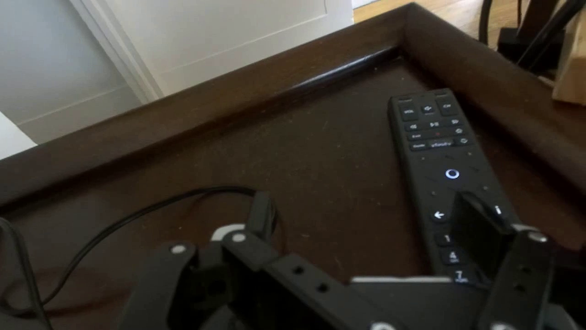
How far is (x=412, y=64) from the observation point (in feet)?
0.951

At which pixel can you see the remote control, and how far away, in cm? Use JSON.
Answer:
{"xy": [434, 151], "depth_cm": 19.6}

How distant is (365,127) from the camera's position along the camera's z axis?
253 millimetres

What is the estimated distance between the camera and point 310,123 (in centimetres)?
26.9

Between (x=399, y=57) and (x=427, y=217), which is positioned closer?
(x=427, y=217)

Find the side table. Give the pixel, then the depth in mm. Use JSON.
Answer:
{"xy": [293, 160], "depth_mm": 247}

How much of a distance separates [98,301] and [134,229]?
50 millimetres

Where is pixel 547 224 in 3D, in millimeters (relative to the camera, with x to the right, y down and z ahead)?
(134, 31, 180)

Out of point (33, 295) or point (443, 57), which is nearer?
point (33, 295)

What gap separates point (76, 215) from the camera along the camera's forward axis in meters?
0.258

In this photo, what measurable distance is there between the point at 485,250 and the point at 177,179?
0.688 feet

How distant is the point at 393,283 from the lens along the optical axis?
0.095 meters

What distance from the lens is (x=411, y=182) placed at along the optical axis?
0.623 feet

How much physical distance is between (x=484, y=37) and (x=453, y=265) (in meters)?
0.180

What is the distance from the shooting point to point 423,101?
0.225 m

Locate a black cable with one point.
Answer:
(135, 216)

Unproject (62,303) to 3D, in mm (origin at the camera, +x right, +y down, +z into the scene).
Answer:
(-146, 86, 211)

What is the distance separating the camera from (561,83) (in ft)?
0.599

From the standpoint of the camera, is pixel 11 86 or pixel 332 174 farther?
pixel 11 86

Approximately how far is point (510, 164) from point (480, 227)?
9.8 centimetres
